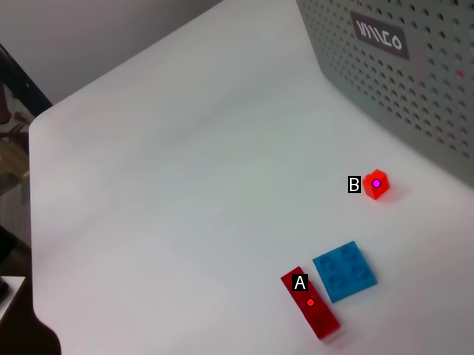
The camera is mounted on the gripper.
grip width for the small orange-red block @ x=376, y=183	2 centimeters.
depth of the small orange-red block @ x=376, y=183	33 centimeters.
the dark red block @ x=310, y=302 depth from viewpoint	29 centimeters.
